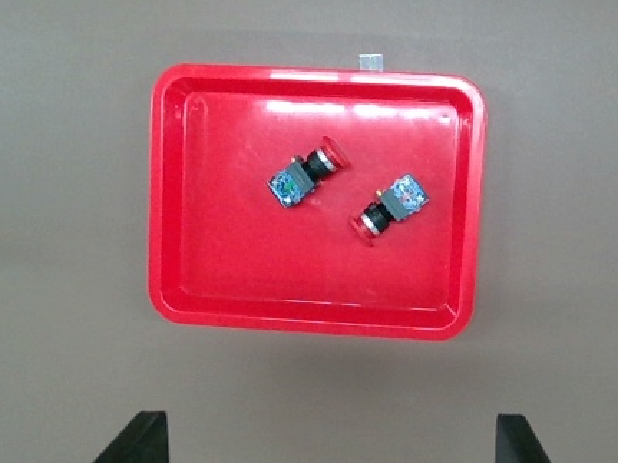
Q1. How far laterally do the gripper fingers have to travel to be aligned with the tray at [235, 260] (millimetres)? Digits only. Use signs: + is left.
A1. +132

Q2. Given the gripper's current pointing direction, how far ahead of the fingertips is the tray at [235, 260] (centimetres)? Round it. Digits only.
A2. 43

